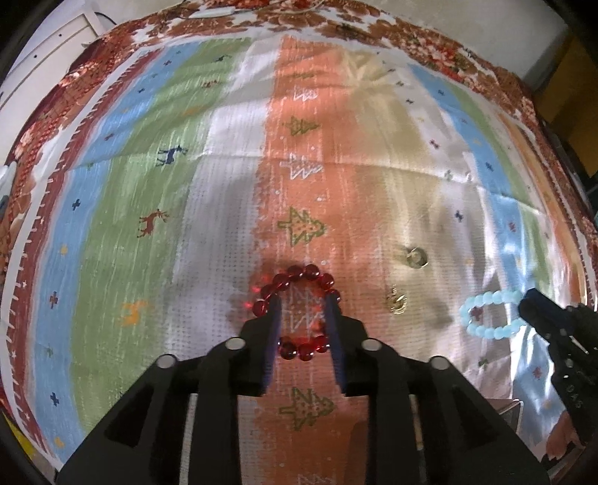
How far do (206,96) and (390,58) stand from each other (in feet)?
1.440

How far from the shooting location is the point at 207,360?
6.4 centimetres

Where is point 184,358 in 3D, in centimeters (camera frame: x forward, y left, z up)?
(14.1, 8.9, -8.4)

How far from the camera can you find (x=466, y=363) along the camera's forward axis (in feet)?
0.550

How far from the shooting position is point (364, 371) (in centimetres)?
6.6

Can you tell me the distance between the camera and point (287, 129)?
24.0cm

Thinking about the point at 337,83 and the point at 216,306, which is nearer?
the point at 216,306

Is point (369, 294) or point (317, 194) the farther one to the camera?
point (317, 194)

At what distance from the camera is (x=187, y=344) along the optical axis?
146 mm

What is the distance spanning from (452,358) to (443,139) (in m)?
0.303

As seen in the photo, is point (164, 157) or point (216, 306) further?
point (164, 157)

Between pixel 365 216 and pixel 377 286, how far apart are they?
67 millimetres

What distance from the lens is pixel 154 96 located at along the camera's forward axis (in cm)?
24.3

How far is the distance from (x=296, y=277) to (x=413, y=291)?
4.25 inches

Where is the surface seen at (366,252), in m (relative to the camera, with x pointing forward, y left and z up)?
(0.198, -0.056, -0.006)

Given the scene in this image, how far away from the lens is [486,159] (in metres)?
0.292

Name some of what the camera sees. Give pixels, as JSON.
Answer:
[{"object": "blue bracelet", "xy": [490, 315]}, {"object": "red bead bracelet", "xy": [299, 278]}]

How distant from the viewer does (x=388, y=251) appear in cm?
20.1
